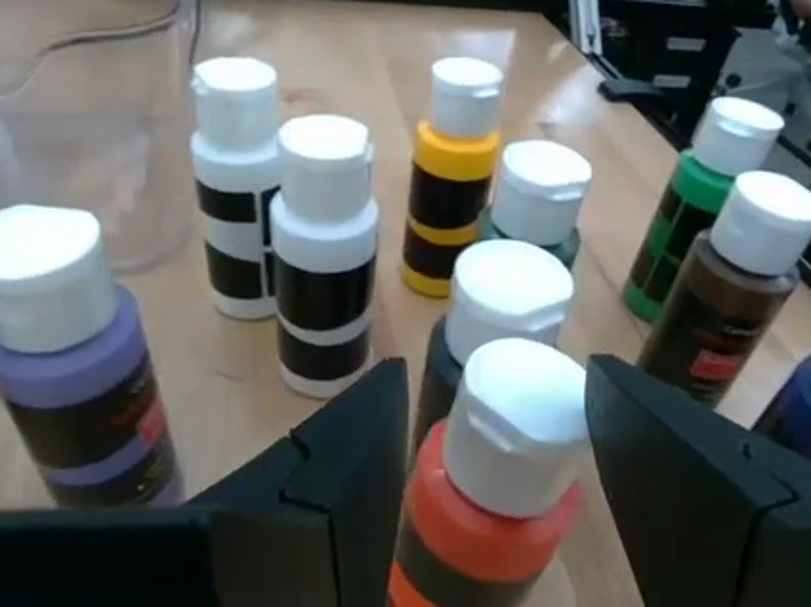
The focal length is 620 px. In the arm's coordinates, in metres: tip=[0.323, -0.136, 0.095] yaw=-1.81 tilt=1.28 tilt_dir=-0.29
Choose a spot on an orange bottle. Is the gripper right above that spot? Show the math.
Orange bottle: pixel (493, 495)
Where the gripper would land: (492, 379)
Offset right in the picture ≈ 0.003 m
Offset up in the picture ≈ -0.012 m
Picture right, in the arm's axes = (cos(yaw), sin(yaw)) = (cos(-1.81), sin(-1.81)) = (-0.237, -0.972)
Picture up, in the arm's axes = (-sin(yaw), cos(yaw)) = (0.972, -0.237)
Move = offset right · picture right + offset up · picture up = 0.003 · (-0.237, -0.972) + (-0.012) · (0.972, -0.237) = (-0.012, 0.000) m
Target = tip + move = (0.323, -0.136) + (-0.012, 0.000) = (0.311, -0.136) m
Length of the move = √((-0.012)² + 0.000²) = 0.012 m
Lined up (within 0.02 m)? 0.012 < 0.02, so yes
